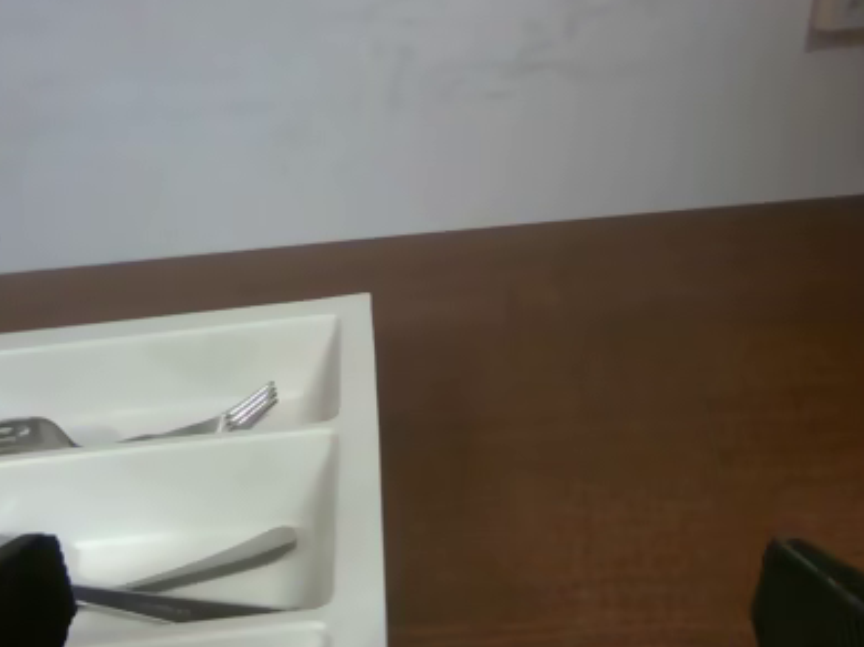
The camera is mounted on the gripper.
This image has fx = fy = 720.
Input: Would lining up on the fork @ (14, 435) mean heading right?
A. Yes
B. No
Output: B.
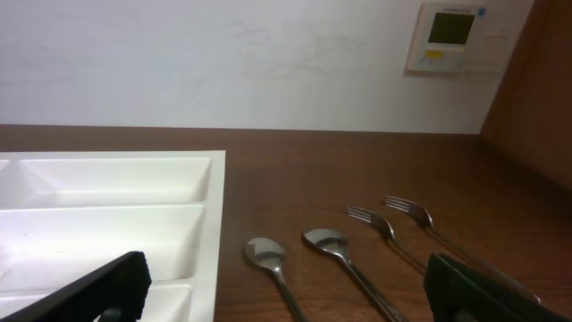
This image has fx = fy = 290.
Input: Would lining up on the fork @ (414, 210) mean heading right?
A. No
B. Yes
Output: B.
